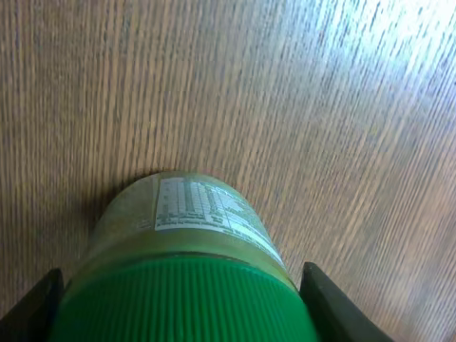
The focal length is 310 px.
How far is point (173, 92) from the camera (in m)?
0.11
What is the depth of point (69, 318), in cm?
6.3
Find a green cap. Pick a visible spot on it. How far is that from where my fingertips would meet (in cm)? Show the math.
Where the fingertips would meet: at (191, 283), depth ≈ 9.5 cm
Green cap: at (180, 297), depth ≈ 5.8 cm
Forward = object depth − fingertip depth = 5.8 − 9.5 = -3.7 cm
Right of the fingertips ≈ -0.2 cm
Down from the fingertips ≈ -1.1 cm
Straight-line distance = √(forward² + right² + down²) = √((-3.7)² + (-0.2)² + (-1.1)²) = 3.9 cm
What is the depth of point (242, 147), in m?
0.12
